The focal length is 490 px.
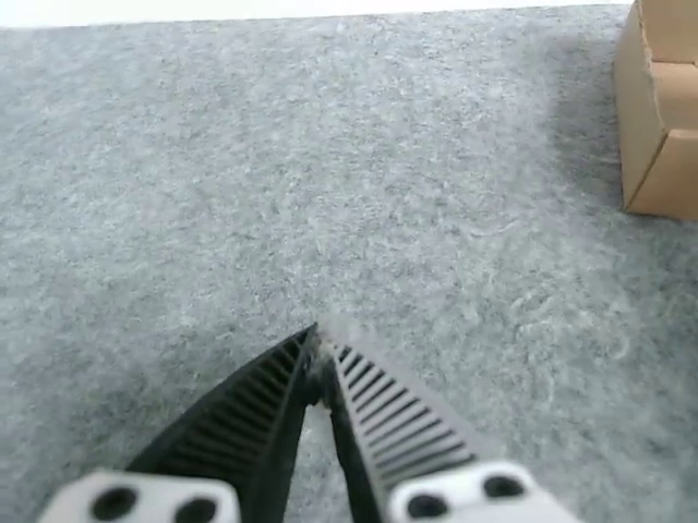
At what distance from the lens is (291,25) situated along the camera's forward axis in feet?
1.290

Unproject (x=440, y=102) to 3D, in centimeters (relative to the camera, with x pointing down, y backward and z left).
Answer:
(-10.1, -31.6, -5.9)

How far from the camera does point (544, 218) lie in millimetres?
250

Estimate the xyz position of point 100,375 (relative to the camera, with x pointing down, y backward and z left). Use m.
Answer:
(0.050, -0.217, 0.108)

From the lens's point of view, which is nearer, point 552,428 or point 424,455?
point 424,455

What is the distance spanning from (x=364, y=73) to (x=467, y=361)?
22.4cm

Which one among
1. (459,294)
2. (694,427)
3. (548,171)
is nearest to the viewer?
(694,427)

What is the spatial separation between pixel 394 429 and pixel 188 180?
0.238 m

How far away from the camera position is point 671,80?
12.12 inches

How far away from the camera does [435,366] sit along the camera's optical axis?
0.205 meters

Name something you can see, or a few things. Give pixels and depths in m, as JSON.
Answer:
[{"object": "box", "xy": [654, 121], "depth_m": 0.223}]

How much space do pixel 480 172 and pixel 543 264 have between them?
0.223ft

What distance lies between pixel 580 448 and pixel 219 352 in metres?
0.150

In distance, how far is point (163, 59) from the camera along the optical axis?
378 millimetres

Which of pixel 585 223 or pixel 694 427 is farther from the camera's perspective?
pixel 585 223

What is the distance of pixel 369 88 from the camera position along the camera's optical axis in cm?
33.2

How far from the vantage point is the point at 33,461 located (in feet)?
0.644

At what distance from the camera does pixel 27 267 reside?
25.9 centimetres
